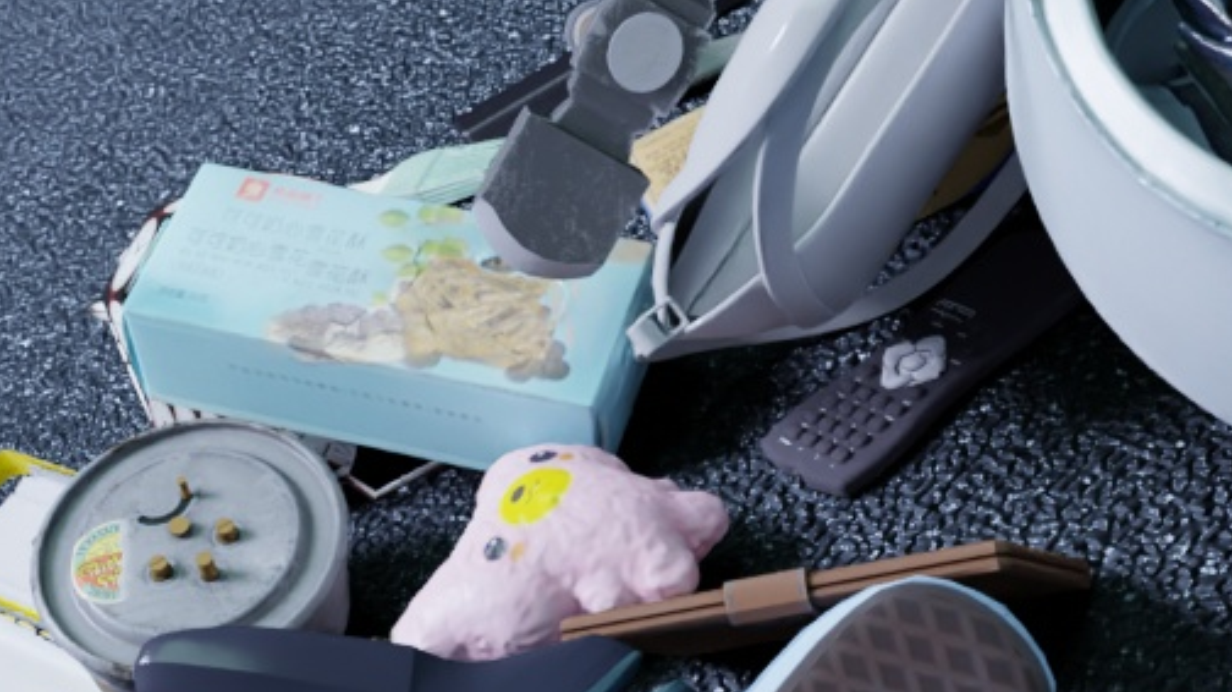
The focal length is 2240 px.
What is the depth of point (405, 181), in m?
1.00
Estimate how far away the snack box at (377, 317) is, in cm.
76.9
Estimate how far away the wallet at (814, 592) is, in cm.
59.5
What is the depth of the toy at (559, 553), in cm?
67.7
